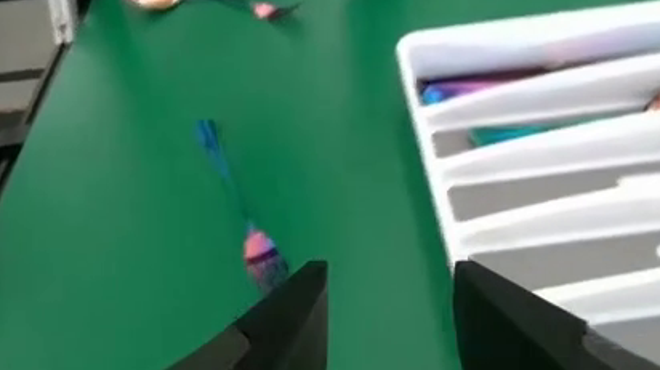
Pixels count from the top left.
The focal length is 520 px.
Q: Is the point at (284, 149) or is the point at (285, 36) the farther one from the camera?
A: the point at (285, 36)
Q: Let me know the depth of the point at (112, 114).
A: 47.6 centimetres
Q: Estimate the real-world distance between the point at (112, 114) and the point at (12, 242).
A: 14.4 centimetres
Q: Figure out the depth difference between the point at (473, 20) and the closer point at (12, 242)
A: 13.2 centimetres
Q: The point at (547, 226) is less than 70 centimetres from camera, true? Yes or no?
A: yes
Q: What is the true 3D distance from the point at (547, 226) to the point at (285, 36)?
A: 32.4 centimetres
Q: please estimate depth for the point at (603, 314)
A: 30.2 centimetres
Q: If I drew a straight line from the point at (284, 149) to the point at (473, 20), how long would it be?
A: 24.7 centimetres
